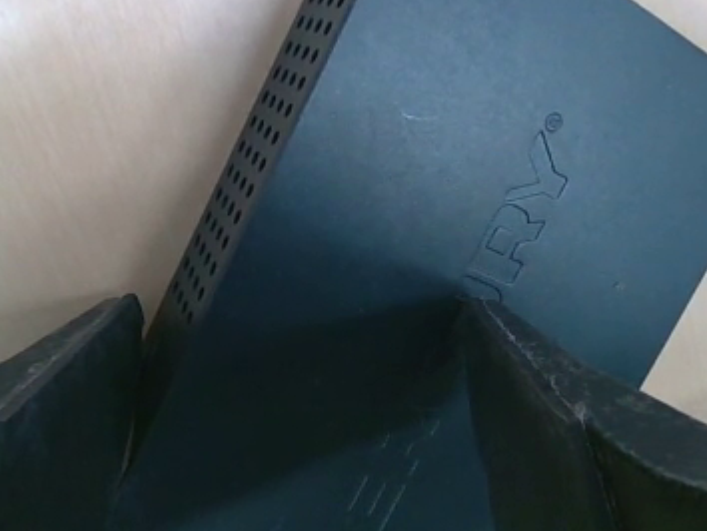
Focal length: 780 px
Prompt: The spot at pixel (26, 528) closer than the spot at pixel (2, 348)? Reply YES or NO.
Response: YES.

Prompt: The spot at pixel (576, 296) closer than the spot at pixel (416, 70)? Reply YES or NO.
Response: NO.

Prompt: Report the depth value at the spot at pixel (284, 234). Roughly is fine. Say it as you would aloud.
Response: One hundred thirty-one millimetres.

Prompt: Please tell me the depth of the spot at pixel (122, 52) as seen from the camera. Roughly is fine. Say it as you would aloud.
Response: One hundred thirty-four millimetres.

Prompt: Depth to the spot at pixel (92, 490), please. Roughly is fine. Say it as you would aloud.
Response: One hundred twenty millimetres.

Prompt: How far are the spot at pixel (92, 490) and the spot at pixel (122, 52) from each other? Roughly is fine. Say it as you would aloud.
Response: Seventy-three millimetres.

